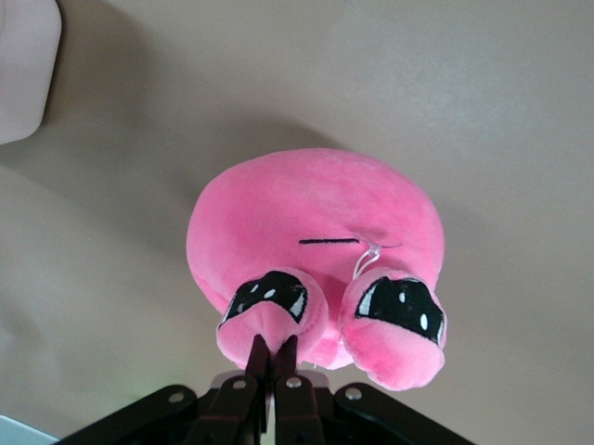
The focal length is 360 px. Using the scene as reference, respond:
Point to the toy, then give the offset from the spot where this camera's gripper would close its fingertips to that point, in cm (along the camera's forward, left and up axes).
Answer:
(316, 223), offset (9.7, -2.4, 6.0)

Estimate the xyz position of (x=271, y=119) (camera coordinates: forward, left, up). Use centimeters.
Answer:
(42.0, 3.3, 12.3)

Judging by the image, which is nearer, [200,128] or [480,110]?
[480,110]

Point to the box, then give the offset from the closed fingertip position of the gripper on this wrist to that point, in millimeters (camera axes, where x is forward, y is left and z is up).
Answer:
[22, 64], offset (196, 269, 221)

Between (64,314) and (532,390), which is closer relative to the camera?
(532,390)

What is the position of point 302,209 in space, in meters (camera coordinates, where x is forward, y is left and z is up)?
(0.269, -0.002, 0.010)

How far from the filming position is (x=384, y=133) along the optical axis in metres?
0.411

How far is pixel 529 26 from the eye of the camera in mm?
357

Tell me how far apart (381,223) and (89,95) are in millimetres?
392

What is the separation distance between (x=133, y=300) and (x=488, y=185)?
1.688 ft

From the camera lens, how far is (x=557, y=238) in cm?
43.1

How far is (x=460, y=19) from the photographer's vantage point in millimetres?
361

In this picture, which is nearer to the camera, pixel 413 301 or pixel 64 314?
pixel 413 301

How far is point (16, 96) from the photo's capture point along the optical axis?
37.3cm

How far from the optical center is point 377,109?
40.3cm

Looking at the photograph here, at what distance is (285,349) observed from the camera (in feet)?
0.476

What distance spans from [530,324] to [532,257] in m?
0.100

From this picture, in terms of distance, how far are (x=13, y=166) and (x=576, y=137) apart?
0.696m

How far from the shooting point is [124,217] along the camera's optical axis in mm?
490
